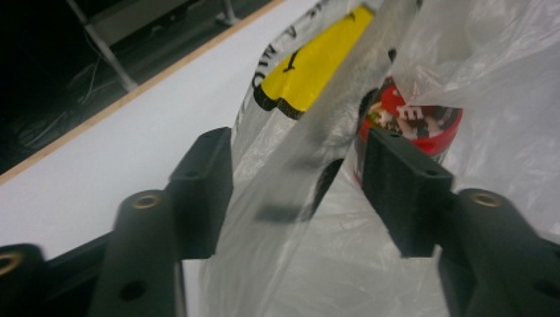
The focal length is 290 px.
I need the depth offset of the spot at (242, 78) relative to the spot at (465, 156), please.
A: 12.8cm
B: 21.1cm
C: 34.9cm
A: 12.8cm
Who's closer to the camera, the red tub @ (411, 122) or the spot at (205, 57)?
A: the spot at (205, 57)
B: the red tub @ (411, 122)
B: the red tub @ (411, 122)
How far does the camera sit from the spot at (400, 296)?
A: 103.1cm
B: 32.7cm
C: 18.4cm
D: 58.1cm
C: 18.4cm
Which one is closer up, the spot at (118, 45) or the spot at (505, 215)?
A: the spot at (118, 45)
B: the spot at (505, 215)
B: the spot at (505, 215)
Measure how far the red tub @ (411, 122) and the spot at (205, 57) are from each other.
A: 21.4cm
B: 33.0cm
B: 33.0cm
